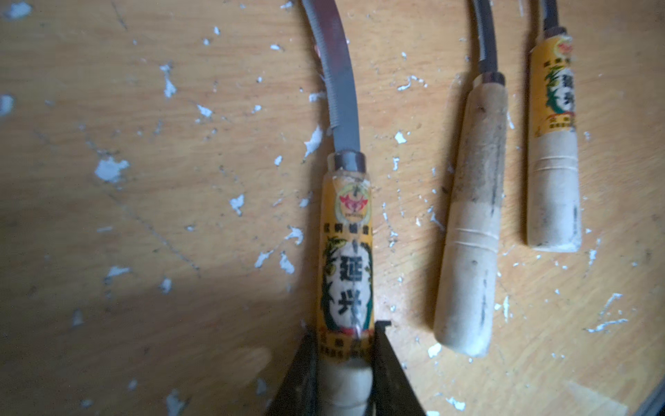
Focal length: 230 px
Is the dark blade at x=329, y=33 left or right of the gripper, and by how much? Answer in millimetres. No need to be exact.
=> Left by 5 mm
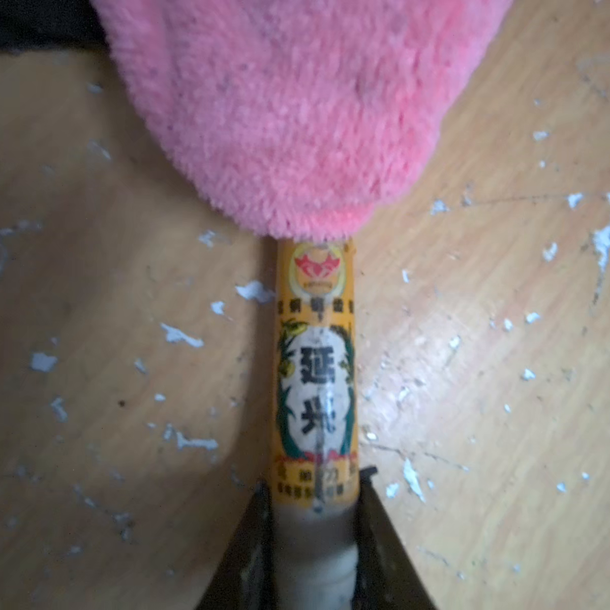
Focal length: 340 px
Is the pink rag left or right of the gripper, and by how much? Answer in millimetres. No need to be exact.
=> Left by 4 mm
